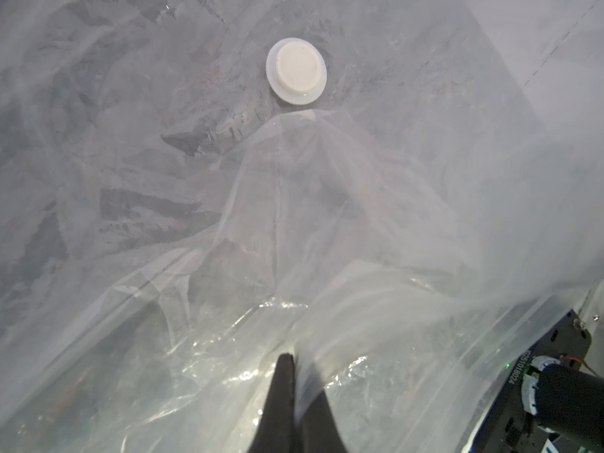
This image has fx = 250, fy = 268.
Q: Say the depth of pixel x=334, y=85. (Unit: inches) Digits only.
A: 9.6
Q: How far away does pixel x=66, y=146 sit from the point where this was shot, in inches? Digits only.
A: 6.6
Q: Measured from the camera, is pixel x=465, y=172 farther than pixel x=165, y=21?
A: yes
